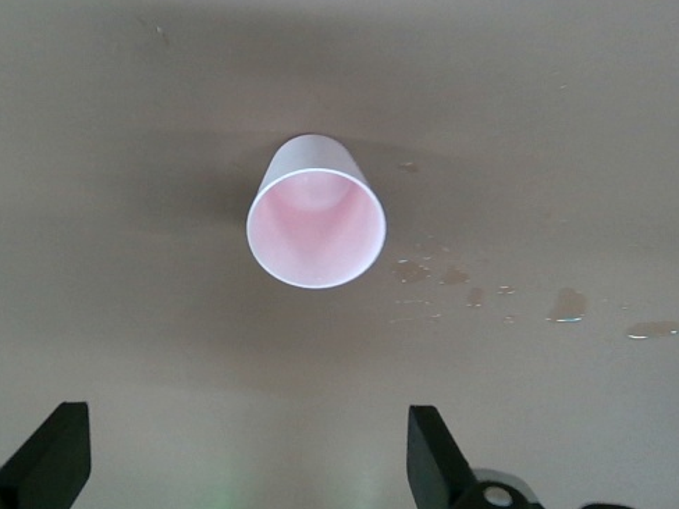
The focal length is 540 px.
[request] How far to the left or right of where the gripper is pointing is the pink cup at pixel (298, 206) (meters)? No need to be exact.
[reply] Just about 0.02 m right.
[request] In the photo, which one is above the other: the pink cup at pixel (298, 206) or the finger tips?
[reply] In the photo, the pink cup at pixel (298, 206) is above the finger tips.
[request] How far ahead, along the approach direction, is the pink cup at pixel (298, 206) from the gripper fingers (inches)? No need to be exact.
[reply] The pink cup at pixel (298, 206) is 8 in ahead.
